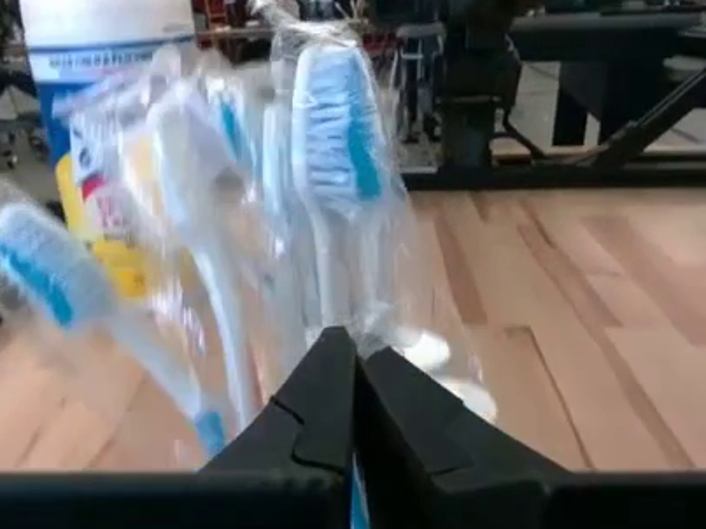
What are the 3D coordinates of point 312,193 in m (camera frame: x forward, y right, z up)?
(0.119, -0.009, 0.015)

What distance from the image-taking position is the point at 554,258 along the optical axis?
18.27 inches

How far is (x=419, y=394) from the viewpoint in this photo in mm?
79

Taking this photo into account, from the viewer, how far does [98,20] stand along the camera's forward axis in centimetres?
30.8

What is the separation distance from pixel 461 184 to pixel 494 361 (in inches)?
12.40

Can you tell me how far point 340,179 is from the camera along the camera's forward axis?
11.8cm

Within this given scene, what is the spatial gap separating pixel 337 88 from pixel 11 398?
29.2 centimetres

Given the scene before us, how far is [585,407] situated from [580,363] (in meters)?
0.040

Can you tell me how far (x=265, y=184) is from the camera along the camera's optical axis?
0.122m

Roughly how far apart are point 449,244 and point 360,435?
0.413 meters

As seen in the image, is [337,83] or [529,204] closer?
[337,83]

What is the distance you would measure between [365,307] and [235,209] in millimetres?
36

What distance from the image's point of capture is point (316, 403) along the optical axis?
75 mm

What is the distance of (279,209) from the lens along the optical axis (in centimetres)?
12.2

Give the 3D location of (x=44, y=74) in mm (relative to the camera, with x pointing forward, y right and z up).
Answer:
(322, -186, 115)

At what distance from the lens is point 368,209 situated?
121mm

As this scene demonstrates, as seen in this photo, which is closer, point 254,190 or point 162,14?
point 254,190

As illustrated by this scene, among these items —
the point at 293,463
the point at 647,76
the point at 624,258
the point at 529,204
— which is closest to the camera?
the point at 293,463

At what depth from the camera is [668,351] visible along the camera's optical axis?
1.142 feet

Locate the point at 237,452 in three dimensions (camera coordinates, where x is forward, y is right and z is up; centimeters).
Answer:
(6.2, -1.3, -2.1)

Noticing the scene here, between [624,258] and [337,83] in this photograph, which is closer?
[337,83]

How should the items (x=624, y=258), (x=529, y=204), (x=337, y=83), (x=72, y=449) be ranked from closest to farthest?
(x=337, y=83) → (x=72, y=449) → (x=624, y=258) → (x=529, y=204)

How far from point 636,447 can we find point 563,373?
0.059m
